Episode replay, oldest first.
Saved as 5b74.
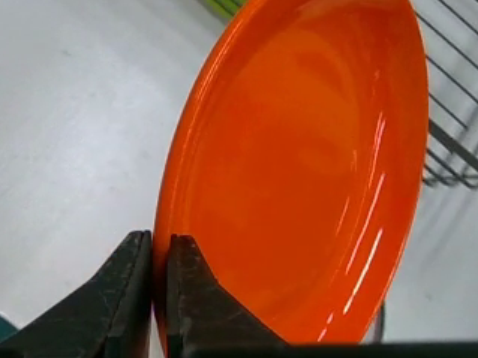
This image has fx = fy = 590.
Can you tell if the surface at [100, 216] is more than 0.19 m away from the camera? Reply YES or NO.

YES

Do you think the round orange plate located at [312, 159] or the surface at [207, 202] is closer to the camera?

surface at [207, 202]

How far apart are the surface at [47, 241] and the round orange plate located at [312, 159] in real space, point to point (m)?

0.294

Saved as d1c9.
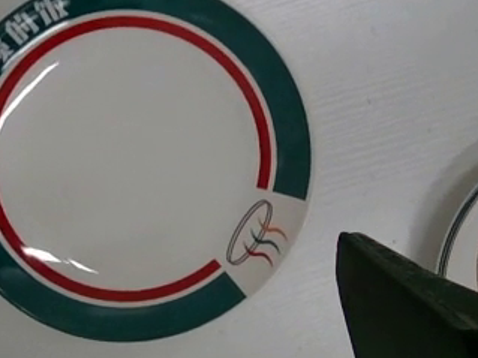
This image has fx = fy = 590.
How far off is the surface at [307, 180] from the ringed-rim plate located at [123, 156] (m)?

0.102

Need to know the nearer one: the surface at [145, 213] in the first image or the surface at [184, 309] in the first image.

surface at [184, 309] in the first image

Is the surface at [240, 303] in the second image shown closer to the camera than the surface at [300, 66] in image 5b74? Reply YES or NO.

NO

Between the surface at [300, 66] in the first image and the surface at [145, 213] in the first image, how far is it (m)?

0.300

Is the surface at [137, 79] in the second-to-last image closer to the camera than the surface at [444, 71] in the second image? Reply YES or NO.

NO

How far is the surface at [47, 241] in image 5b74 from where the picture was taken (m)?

0.427

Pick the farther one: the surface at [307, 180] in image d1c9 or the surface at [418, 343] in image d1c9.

surface at [307, 180] in image d1c9

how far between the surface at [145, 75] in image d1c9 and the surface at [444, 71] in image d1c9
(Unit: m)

0.175

